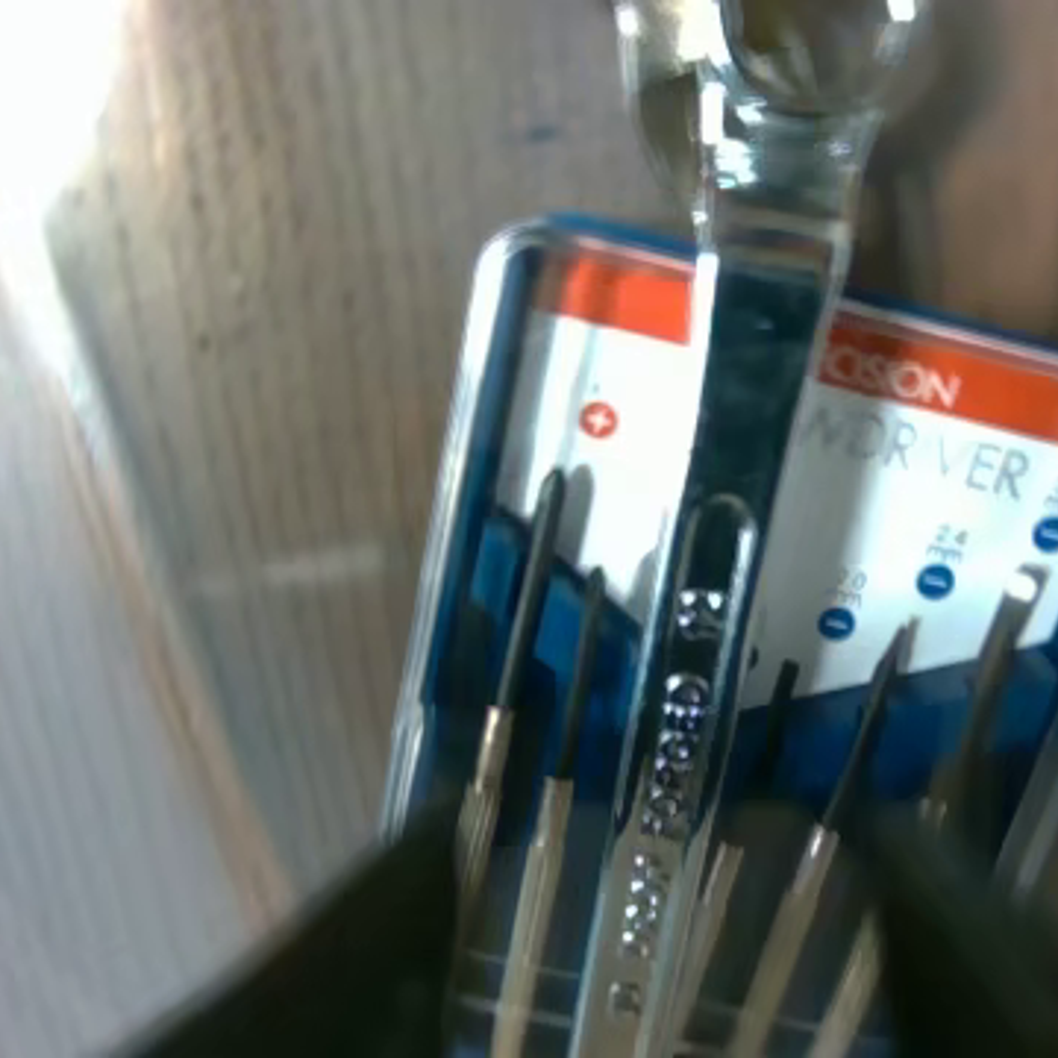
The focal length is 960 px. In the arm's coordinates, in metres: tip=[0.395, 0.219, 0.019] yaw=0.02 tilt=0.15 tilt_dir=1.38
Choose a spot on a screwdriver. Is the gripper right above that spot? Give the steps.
Screwdriver: pixel (794, 915)
Going straight down, the gripper lands at: (659, 809)
Offset right in the picture ≈ 0.017 m
Offset up in the picture ≈ -0.018 m
Picture right, in the arm's axes = (cos(yaw), sin(yaw)) = (cos(0.02), sin(0.02)) = (1.000, 0.020)
Picture up, in the arm's axes = (-sin(yaw), cos(yaw)) = (-0.020, 1.000)
Move = offset right × picture right + offset up × picture up = 0.017 × (1.000, 0.020) + (-0.018) × (-0.020, 1.000) = (0.017, -0.018) m
Goal = tip + move = (0.395, 0.219) + (0.017, -0.018) = (0.412, 0.201) m
Distance to move = √(0.017² + (-0.018)²) = 0.025 m
Lined up (within 0.02 m)? 0.025 ≥ 0.02, so no
